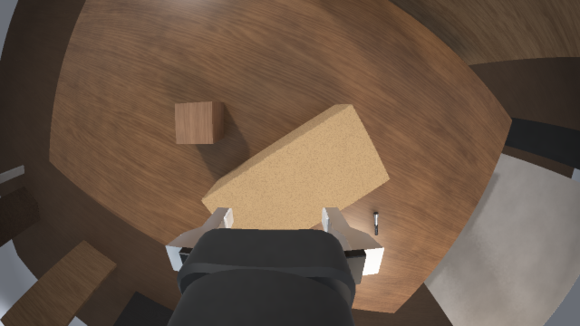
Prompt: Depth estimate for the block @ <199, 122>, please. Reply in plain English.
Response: The block @ <199, 122> sits 9.2 inches from the camera.

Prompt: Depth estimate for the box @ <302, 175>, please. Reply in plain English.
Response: The box @ <302, 175> sits 8.8 inches from the camera.

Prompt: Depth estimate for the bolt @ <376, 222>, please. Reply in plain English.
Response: The bolt @ <376, 222> sits 12.5 inches from the camera.

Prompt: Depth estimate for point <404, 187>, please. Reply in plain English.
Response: Point <404, 187> sits 12.3 inches from the camera.

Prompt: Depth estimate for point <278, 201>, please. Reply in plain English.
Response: Point <278, 201> sits 9.0 inches from the camera.

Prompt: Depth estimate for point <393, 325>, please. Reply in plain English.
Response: Point <393, 325> sits 64.6 inches from the camera.

